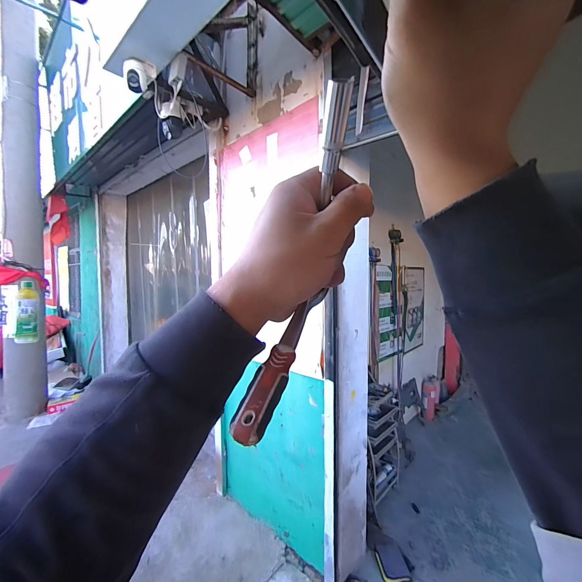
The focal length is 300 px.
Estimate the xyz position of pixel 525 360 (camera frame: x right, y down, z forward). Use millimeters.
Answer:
(122, 36, 155)

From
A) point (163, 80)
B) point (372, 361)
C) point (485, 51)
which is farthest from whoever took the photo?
point (372, 361)

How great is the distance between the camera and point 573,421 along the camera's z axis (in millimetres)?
143

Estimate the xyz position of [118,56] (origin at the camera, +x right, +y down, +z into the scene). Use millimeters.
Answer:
(-821, -1118, 1434)

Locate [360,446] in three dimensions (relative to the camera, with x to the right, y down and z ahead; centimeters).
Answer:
(37.7, 83.7, 161.8)

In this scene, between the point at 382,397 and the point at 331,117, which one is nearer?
the point at 331,117

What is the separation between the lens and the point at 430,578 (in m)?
1.559

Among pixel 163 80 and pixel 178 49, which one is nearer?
pixel 178 49

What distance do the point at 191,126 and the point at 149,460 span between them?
2131mm

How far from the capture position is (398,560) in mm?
1631

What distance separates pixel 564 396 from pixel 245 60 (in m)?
2.288

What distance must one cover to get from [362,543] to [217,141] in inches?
102.23

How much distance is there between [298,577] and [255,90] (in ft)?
9.006

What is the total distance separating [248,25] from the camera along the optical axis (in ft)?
5.949

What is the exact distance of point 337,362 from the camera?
144.6cm

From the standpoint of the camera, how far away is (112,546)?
0.171m

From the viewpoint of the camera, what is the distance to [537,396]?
154 millimetres

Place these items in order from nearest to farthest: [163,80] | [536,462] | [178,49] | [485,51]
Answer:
1. [485,51]
2. [536,462]
3. [178,49]
4. [163,80]

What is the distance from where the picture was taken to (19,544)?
153 mm

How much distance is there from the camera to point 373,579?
1.549 metres

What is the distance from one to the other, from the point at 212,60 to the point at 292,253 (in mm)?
2385

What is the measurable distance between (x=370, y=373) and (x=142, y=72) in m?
2.450

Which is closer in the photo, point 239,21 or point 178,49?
point 178,49
